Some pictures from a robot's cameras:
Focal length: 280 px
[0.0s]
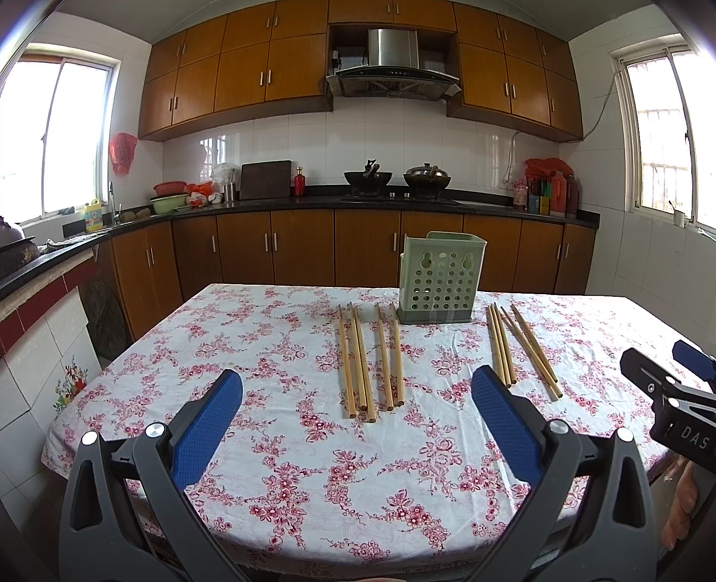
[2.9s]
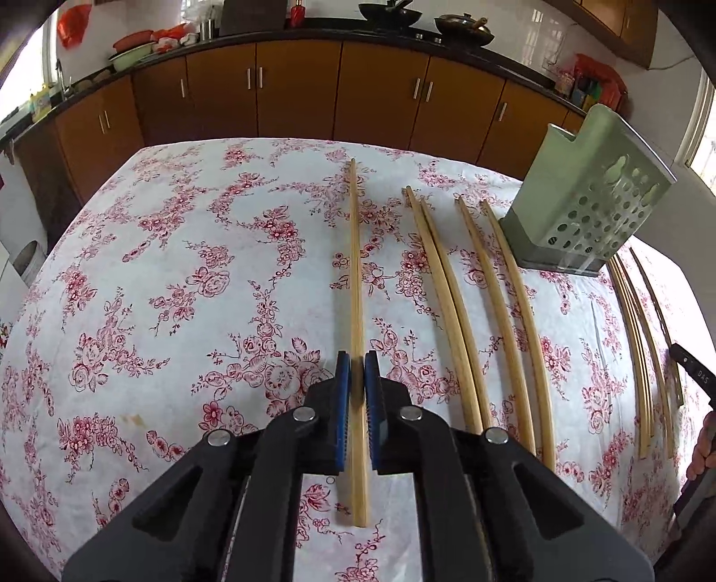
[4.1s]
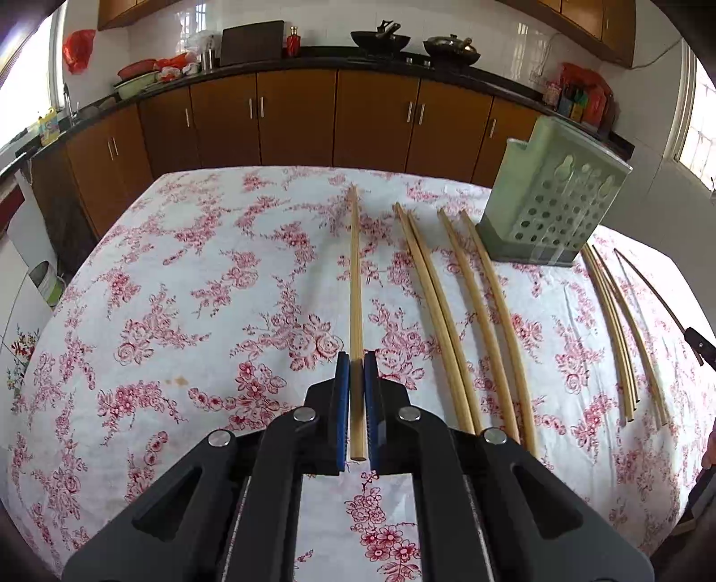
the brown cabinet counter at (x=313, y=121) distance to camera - 43 inches
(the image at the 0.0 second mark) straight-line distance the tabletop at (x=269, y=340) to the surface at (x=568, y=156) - 101 inches
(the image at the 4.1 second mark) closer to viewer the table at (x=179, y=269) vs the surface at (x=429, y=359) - The surface at (x=429, y=359)
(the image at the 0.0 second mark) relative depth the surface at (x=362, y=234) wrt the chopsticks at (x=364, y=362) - 47 inches
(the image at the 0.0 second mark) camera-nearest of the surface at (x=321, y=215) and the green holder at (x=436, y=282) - The green holder at (x=436, y=282)
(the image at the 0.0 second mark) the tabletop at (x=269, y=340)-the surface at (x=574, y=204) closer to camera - The tabletop at (x=269, y=340)
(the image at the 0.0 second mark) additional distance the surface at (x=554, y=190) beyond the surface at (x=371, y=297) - 40 inches
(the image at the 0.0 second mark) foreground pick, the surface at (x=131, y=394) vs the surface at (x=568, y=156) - The surface at (x=131, y=394)
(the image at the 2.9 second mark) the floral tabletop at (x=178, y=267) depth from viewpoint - 6 inches
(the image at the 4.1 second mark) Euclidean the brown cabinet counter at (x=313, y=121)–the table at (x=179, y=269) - 47 inches
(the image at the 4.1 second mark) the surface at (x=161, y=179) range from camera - 12 inches
